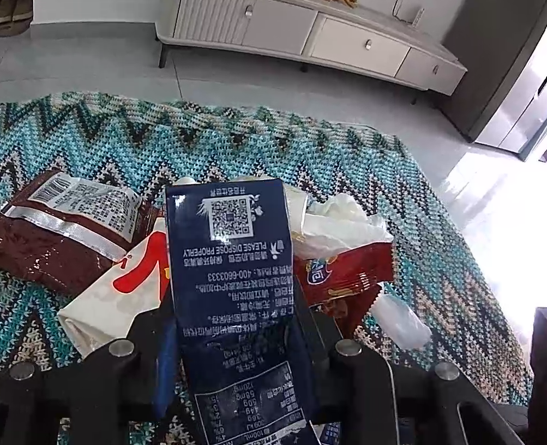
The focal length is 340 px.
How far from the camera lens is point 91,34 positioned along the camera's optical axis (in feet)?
3.930

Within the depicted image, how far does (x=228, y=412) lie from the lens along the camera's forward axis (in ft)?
0.325

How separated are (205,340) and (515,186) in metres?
2.411

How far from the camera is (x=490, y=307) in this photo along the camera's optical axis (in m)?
0.300

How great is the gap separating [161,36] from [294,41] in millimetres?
570

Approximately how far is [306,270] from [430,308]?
0.161m

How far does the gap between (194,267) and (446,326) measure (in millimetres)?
261

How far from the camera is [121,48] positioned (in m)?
1.227

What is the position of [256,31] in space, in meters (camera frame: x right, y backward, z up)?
(-0.052, -1.211, 0.774)

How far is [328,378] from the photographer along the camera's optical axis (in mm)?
77

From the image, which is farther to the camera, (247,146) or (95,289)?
(247,146)

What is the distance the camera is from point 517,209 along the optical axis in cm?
161.6

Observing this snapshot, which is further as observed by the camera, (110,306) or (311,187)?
(311,187)

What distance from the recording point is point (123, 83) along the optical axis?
1076mm

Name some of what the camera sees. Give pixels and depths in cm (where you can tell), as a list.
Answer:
- brown snack bag [65, 240]: 17.4 cm
- fridge [539, 38]
- white TV cabinet [294, 33]: 127.4 cm
- flattened dark blue milk carton [234, 256]: 10.1 cm

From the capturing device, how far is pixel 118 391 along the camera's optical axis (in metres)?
0.062

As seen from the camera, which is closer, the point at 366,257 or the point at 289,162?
the point at 366,257

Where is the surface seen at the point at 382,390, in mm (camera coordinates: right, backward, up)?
(25, -67, -38)
